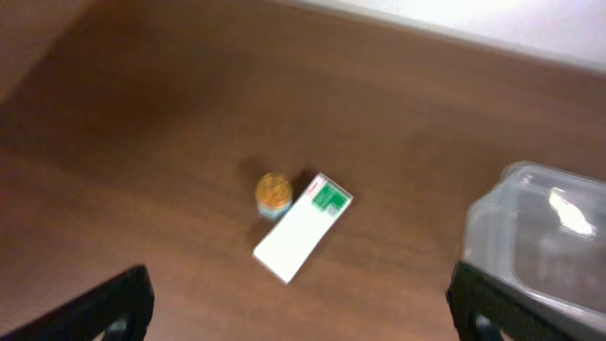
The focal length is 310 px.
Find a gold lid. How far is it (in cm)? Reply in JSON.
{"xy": [275, 188], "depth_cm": 34.6}
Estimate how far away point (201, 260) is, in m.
0.362
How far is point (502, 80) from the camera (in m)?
0.488
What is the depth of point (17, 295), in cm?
34.1
